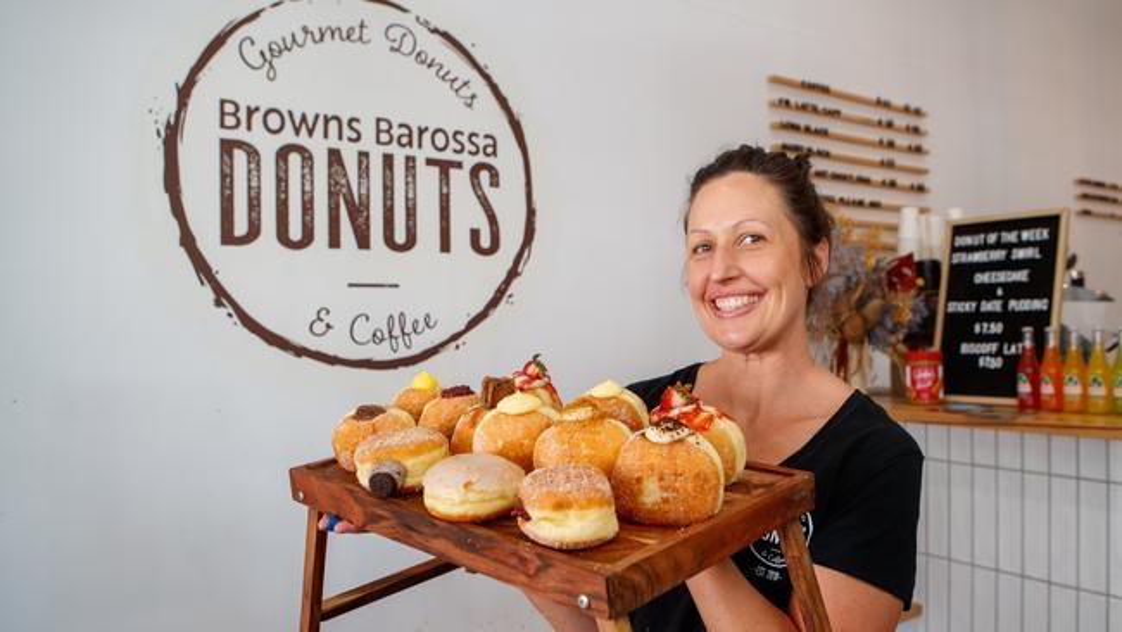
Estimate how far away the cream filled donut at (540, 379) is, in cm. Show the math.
Edge pixels: (533, 355), (558, 410)
Real size ≈ 7.3 cm
Apparent size = √((558 − 533)² + (410 − 355)²) = 60 px
Focal length ≈ 740 px
Distance from the camera = focal length × real size / apparent size = 740 × 7.3 / 60 = 90.0 cm
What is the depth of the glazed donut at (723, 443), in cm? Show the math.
Edge pixels: (703, 405), (739, 478)
Real size ≈ 8.2 cm
Apparent size = √((739 − 703)² + (478 − 405)²) = 81 px
Distance from the camera = focal length × real size / apparent size = 740 × 8.2 / 81 = 74.9 cm
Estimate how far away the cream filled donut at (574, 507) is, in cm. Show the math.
Edge pixels: (517, 519), (618, 519)
Real size ≈ 8.3 cm
Apparent size = 618 − 517 = 101 px
Distance from the camera = focal length × real size / apparent size = 740 × 8.3 / 101 = 60.8 cm
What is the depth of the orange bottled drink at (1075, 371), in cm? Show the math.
Edge pixels: (1074, 331), (1074, 412)
Real size ≈ 24.8 cm
Apparent size = 412 − 331 = 81 px
Distance from the camera = focal length × real size / apparent size = 740 × 24.8 / 81 = 226.6 cm
